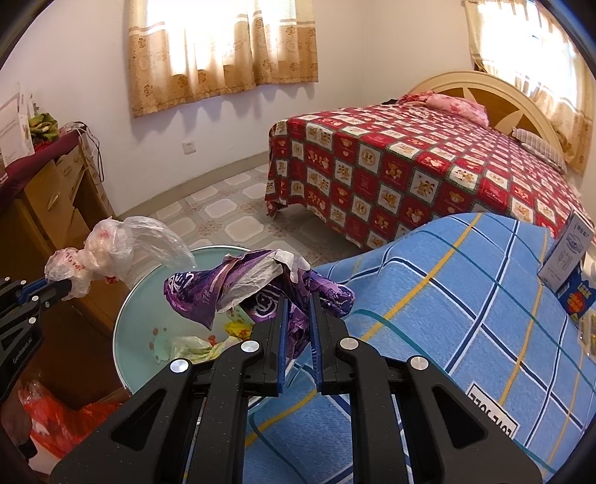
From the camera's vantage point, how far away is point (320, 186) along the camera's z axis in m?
0.92

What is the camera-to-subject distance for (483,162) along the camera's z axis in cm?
54.6

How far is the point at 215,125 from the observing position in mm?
1464

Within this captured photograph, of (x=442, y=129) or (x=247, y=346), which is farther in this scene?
(x=442, y=129)

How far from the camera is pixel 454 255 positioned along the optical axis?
241 millimetres

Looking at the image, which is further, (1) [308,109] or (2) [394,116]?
(1) [308,109]

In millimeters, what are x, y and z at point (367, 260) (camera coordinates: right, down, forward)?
(109, 25, 332)

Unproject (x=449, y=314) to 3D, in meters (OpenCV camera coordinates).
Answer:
(0.155, 0.070, 0.185)

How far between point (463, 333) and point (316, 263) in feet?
2.93

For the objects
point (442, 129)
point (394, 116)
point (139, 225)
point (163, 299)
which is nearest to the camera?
point (139, 225)

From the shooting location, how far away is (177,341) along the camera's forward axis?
302mm

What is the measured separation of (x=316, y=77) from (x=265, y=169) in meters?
0.98

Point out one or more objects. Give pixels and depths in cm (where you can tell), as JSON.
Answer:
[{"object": "red bag", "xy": [63, 421]}, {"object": "basin", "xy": [149, 309], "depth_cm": 26.0}, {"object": "blue checked blanket", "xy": [447, 298], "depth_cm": 19.9}, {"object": "purple wrapper", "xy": [224, 287], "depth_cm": 13.8}]

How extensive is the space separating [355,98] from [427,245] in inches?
104.47

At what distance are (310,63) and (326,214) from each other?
1548mm

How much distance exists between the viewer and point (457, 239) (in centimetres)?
26.2

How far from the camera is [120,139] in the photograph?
1027 mm

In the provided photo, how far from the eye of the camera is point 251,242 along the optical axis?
1.19m
